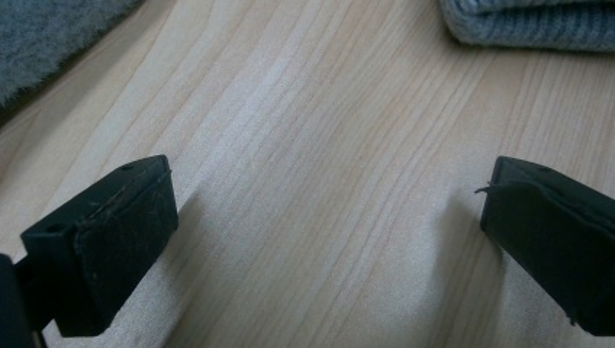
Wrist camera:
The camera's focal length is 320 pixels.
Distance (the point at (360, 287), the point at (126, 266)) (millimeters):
60
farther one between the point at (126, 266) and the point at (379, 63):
point at (379, 63)
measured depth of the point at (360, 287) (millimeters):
90
